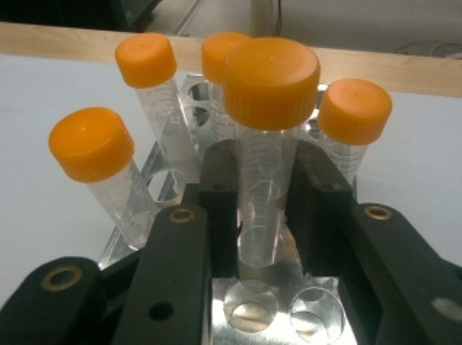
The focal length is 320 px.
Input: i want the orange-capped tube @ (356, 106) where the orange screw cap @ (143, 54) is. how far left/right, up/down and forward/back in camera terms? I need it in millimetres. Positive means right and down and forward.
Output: -68, -22, +17
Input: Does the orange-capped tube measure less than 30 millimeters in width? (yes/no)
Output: Yes
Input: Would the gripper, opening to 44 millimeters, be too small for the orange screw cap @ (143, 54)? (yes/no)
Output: No
